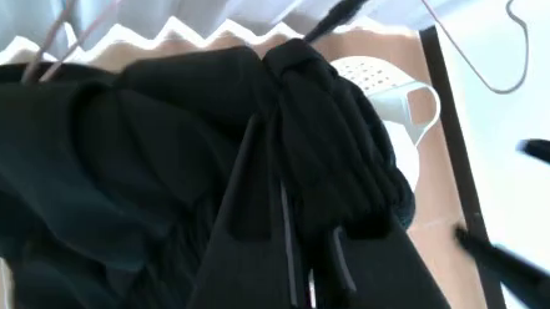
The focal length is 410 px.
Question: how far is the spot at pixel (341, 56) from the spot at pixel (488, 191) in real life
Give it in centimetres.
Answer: 79.5 cm

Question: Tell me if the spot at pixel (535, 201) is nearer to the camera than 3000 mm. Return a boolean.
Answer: true

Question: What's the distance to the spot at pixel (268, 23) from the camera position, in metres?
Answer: 1.392 m

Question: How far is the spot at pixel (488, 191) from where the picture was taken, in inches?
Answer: 65.1 in

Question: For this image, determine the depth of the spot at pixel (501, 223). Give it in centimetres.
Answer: 162.6 cm

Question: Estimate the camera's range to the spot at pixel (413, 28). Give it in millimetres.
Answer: 1731 mm

